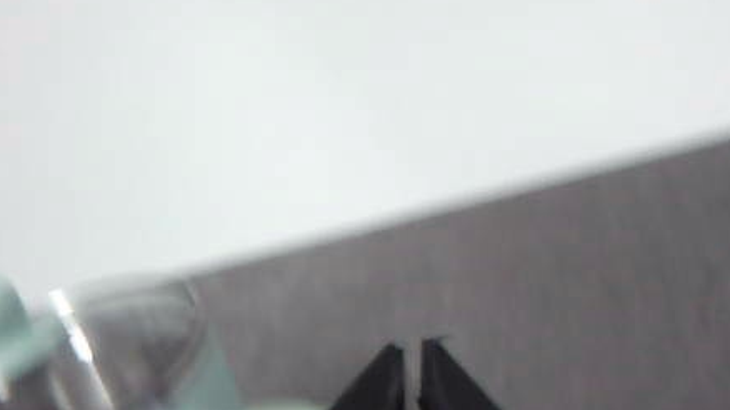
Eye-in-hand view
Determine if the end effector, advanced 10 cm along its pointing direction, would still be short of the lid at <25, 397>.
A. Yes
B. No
A. Yes

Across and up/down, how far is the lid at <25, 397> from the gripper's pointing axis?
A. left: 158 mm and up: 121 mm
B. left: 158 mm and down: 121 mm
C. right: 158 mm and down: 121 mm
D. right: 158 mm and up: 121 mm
B. left: 158 mm and down: 121 mm

